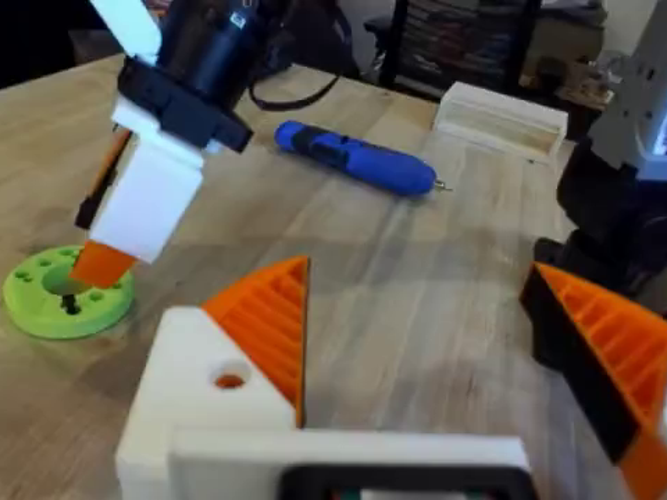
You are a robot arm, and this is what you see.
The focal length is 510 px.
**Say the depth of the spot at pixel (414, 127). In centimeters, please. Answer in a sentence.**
The spot at pixel (414, 127) sits 81.8 cm from the camera.

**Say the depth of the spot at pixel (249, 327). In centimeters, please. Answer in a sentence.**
The spot at pixel (249, 327) sits 12.9 cm from the camera.

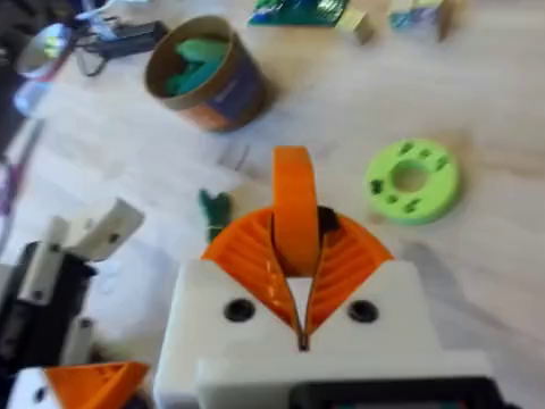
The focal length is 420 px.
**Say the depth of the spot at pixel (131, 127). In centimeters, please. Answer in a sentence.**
The spot at pixel (131, 127) sits 55.4 cm from the camera.

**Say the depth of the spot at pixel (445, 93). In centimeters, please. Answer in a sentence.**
The spot at pixel (445, 93) sits 35.7 cm from the camera.

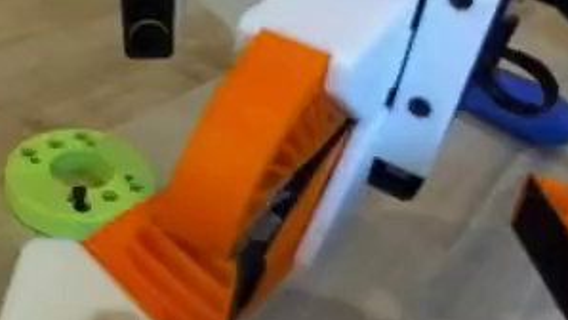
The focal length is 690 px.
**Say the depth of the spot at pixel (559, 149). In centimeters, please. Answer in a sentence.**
The spot at pixel (559, 149) sits 62.1 cm from the camera.

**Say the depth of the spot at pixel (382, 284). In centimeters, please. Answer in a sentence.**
The spot at pixel (382, 284) sits 42.3 cm from the camera.

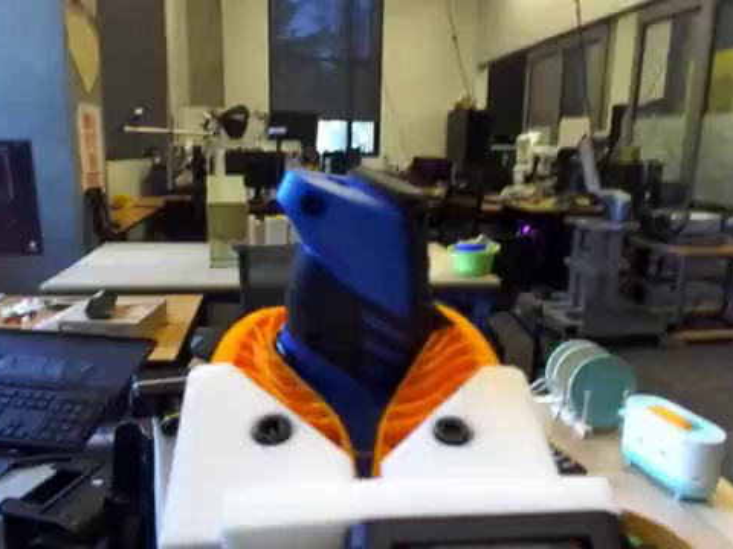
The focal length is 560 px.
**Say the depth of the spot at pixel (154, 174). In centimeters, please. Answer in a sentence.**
The spot at pixel (154, 174) sits 451.0 cm from the camera.

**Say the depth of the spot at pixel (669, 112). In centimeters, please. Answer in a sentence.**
The spot at pixel (669, 112) sits 481.2 cm from the camera.

